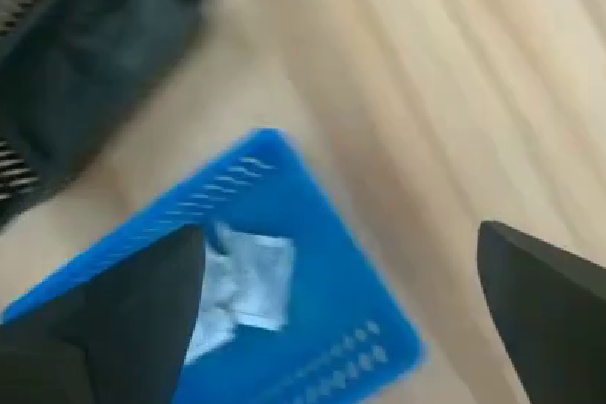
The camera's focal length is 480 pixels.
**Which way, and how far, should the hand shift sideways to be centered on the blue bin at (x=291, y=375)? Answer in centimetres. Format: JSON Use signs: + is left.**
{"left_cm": 1.6}

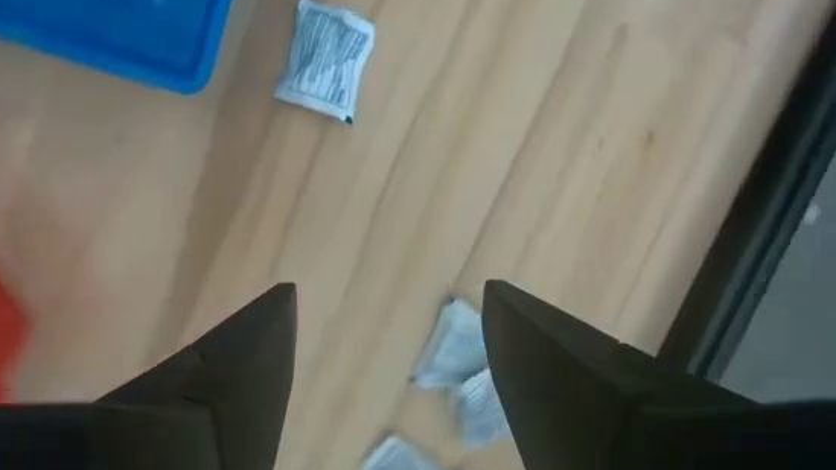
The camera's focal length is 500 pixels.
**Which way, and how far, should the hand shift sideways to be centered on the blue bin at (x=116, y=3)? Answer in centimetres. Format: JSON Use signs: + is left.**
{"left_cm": 11.2}

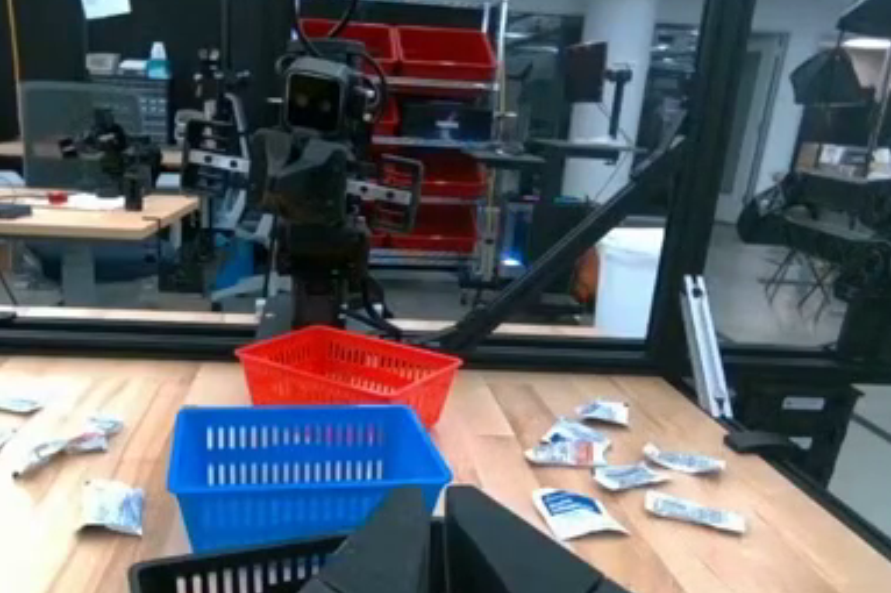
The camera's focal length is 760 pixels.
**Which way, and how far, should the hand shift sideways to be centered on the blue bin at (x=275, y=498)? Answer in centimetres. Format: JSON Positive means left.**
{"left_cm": 6.2}

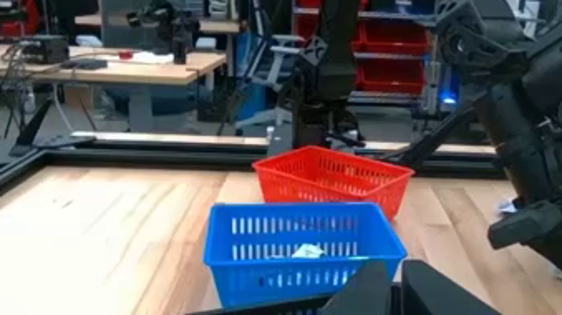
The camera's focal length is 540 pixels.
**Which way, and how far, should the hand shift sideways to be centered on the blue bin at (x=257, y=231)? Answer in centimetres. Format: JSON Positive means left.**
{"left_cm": 9.4}

